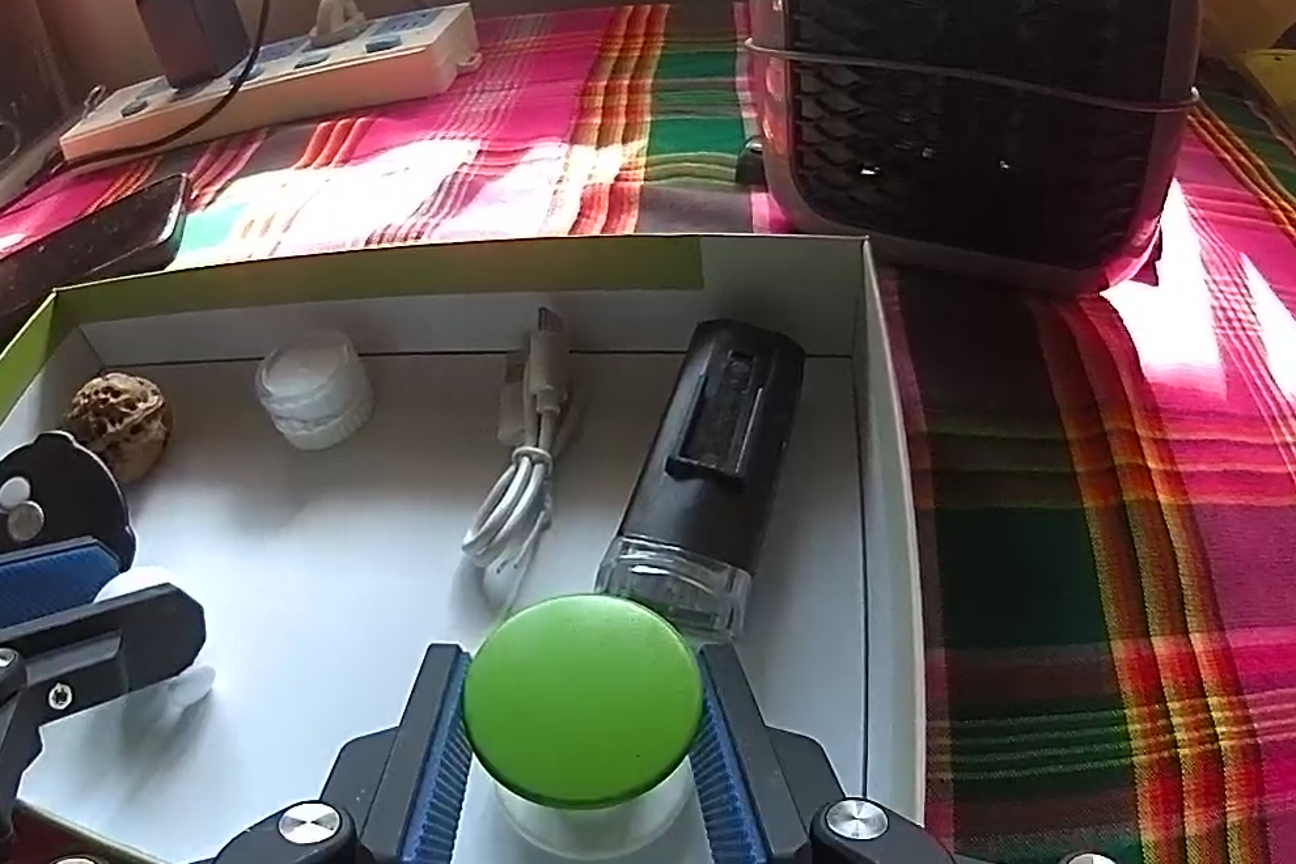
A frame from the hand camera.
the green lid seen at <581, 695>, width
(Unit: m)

0.032 m.

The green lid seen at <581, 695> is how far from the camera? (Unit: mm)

105 mm.

